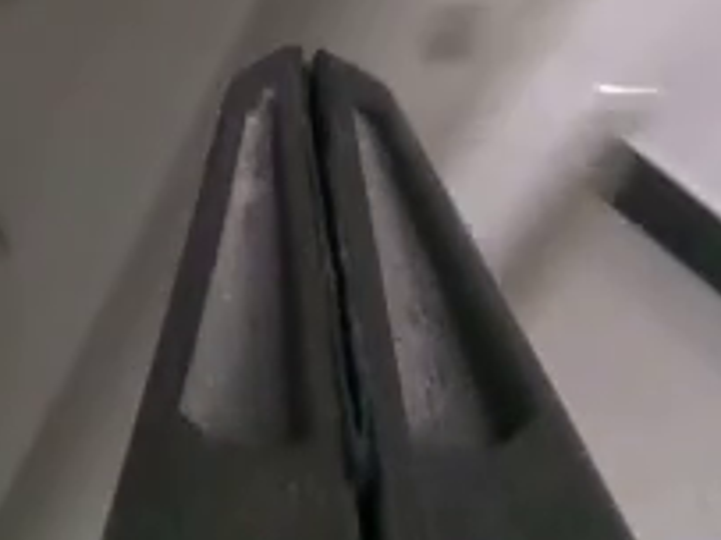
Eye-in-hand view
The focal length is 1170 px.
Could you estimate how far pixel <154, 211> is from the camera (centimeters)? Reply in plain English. 39.9 centimeters.
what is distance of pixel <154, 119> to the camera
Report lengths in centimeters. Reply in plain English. About 37.6 centimeters.
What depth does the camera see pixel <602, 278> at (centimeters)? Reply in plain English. It's about 115.6 centimeters away.
